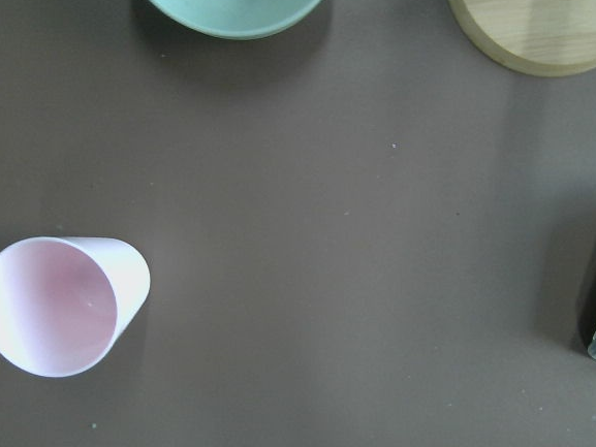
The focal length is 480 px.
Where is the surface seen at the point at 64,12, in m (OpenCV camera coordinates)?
(-0.158, -0.142, 0.329)

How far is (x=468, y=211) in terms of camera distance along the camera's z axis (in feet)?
1.088

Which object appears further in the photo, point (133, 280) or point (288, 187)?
point (288, 187)

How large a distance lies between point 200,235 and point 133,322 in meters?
0.079

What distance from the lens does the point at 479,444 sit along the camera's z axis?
1.129 feet

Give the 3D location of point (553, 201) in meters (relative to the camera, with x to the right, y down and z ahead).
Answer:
(0.179, -0.015, 0.330)

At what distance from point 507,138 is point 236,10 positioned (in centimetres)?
20.2

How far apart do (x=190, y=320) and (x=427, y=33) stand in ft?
0.847

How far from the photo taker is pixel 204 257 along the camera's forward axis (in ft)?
1.111

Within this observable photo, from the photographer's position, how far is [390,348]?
34.0 cm

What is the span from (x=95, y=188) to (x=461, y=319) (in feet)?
0.898

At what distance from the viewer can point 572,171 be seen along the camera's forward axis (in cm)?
32.8

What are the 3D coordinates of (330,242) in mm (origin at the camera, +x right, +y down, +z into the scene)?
(23, 13, 336)

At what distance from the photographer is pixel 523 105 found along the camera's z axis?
0.326 meters

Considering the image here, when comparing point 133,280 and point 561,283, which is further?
point 561,283

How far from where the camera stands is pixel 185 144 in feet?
1.092

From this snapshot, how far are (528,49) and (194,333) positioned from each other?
300 millimetres

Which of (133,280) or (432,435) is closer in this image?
(133,280)

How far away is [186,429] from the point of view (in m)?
0.348

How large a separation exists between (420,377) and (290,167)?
17.7 cm

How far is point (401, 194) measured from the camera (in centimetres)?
33.2
